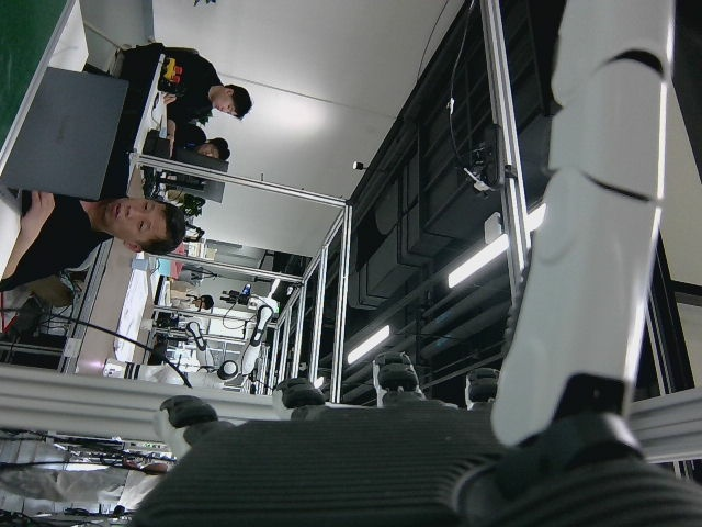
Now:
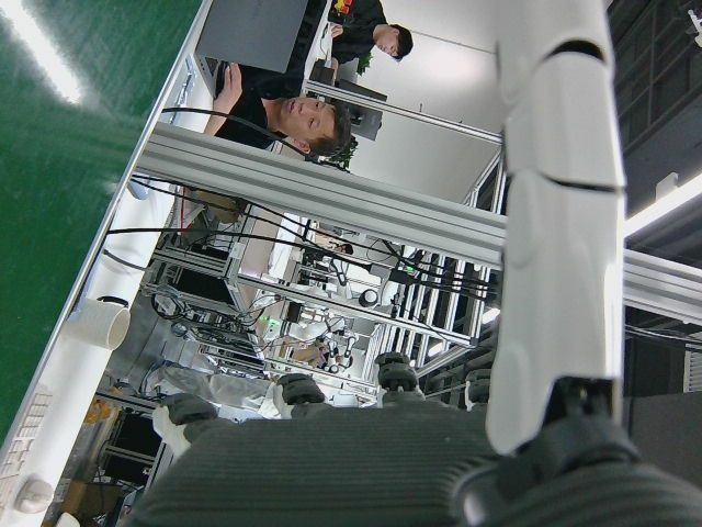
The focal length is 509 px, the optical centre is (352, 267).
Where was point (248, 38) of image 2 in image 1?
[53, 164]
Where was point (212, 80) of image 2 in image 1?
[16, 201]
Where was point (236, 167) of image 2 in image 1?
[20, 399]
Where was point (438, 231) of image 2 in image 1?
hidden
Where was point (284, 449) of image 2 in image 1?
on the gripper
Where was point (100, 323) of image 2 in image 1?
out of view
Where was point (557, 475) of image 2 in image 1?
on the gripper
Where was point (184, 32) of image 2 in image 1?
out of view
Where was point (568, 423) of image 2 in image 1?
on the gripper
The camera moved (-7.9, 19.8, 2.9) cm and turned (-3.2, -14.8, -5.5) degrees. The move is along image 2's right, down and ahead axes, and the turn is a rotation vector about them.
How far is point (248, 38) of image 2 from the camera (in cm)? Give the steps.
In image 1: (53, 164)
Lens distortion: small
With the camera's turn undone = (53, 164) rotated by (3.2, 14.8, 5.5) degrees = (218, 126)
Disparity in y = 126 - 38 = 88 px
Pixels from centre = 126 - 267 = -141 px
Depth = (focal length * move down - pixels from centre * move ahead) / disparity = (509 * 19.8 - (-141) * 2.9) / 88 = (10078.2 - (-408.9)) / 88 = 10487.1 / 88 = 119.2 cm
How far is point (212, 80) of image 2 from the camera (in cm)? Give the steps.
In image 1: (16, 201)
Lens distortion: small
With the camera's turn undone = (16, 201) rotated by (3.2, 14.8, 5.5) degrees = (186, 159)
Disparity in y = 159 - 80 = 79 px
Pixels from centre = 159 - 267 = -108 px
Depth = (focal length * move down - pixels from centre * move ahead) / disparity = (509 * 19.8 - (-108) * 2.9) / 79 = (10078.2 - (-313.2)) / 79 = 10391.4 / 79 = 131.5 cm
